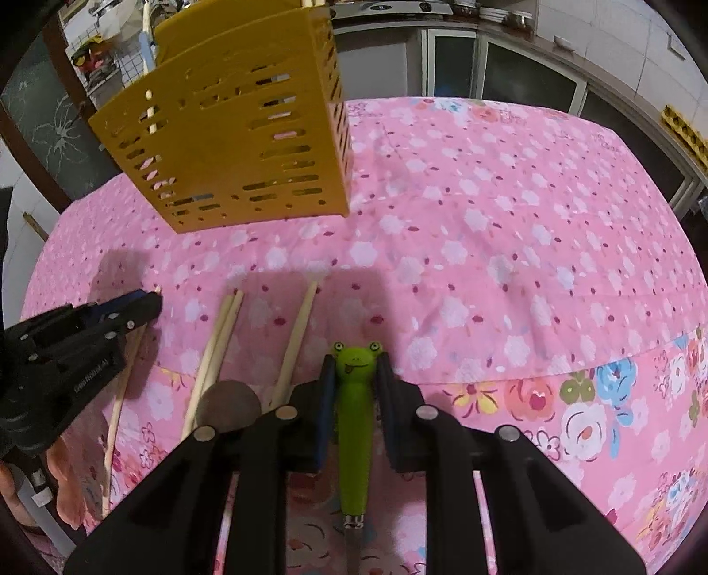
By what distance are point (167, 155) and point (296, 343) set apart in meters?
0.138

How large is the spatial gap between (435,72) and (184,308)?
1244 mm

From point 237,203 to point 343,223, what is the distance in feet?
0.241

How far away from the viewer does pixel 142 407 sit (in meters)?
0.126

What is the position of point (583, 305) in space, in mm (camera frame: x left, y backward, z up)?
(-138, -122, -9)

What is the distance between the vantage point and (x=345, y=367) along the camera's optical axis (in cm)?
11.0

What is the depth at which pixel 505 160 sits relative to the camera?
0.182 m

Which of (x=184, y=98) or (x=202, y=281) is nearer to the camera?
(x=184, y=98)

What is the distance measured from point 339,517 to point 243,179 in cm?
19.0

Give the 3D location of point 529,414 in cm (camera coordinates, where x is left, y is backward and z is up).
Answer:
(-8.5, -10.3, -6.0)

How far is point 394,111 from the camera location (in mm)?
229

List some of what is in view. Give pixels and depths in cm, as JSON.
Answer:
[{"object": "frog-handled utensil", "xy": [354, 419], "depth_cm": 10.4}]

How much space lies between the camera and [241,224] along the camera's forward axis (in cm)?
18.2

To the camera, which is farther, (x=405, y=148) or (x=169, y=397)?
(x=405, y=148)

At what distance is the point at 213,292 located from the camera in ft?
0.515

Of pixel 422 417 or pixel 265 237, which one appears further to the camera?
pixel 265 237

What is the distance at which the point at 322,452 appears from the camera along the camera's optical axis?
6.8 cm

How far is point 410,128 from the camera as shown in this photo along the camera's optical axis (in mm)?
211
